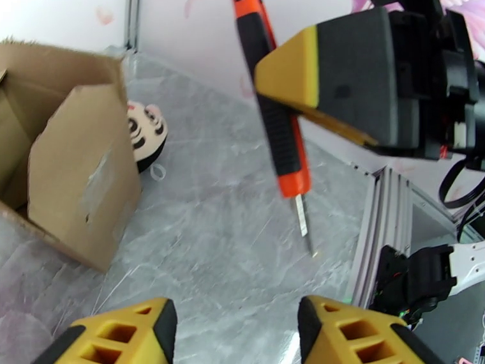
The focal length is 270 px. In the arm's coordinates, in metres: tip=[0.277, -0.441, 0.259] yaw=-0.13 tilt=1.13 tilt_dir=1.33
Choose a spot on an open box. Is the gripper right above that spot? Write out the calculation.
Open box: pixel (67, 168)
Spot straight below the gripper: (192, 332)
Error right in the image ≈ -0.114 m
Error up in the image ≈ 0.085 m
Image right, in the arm's axes = (cos(yaw), sin(yaw)) = (cos(-0.13), sin(-0.13)) = (0.992, -0.130)
Image up, in the arm's axes = (-sin(yaw), cos(yaw)) = (0.130, 0.992)
Move = error right × image right + error up × image up = -0.114 × (0.992, -0.130) + 0.085 × (0.130, 0.992) = (-0.102, 0.099) m
New position = tip + move = (0.277, -0.441) + (-0.102, 0.099) = (0.175, -0.342) m
Distance to move = √((-0.102)² + 0.099²) = 0.142 m
Lined up (within 0.02 m)? 0.142 ≥ 0.02, so no
